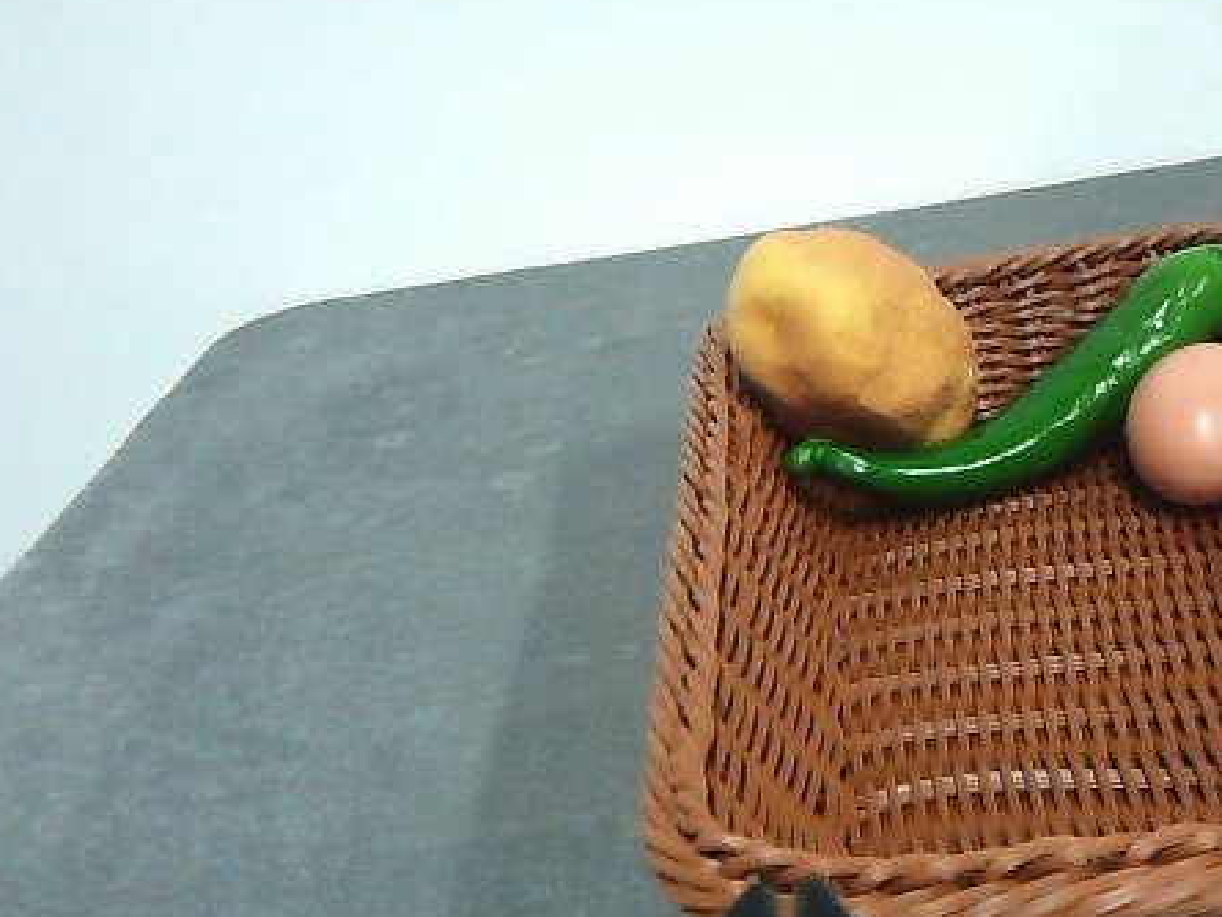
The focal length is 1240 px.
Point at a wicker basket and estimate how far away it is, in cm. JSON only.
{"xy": [1091, 739], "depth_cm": 30.0}
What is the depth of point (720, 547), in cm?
29.4
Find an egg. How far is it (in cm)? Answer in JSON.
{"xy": [1201, 418], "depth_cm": 35.2}
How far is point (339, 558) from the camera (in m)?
0.447
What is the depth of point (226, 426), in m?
0.571
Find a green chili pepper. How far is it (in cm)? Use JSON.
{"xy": [1179, 303], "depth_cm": 38.9}
